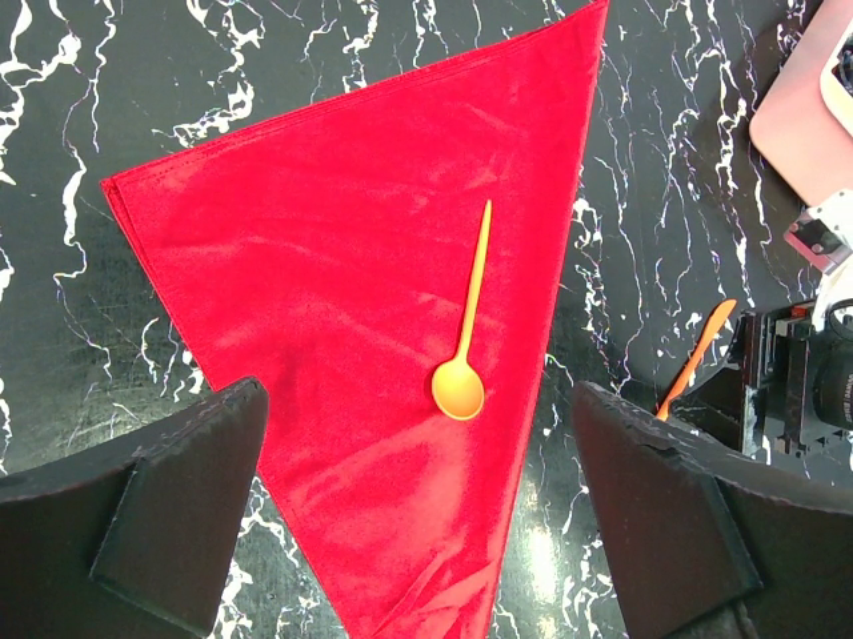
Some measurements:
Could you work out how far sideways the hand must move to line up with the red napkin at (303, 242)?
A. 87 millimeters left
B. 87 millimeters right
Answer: A
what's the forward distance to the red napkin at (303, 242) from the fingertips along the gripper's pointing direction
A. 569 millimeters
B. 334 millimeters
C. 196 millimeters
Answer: C
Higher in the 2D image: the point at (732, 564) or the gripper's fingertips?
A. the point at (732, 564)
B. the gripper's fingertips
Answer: B
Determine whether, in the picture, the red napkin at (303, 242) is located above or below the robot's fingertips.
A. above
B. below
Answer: A
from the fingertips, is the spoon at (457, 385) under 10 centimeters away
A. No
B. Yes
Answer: A
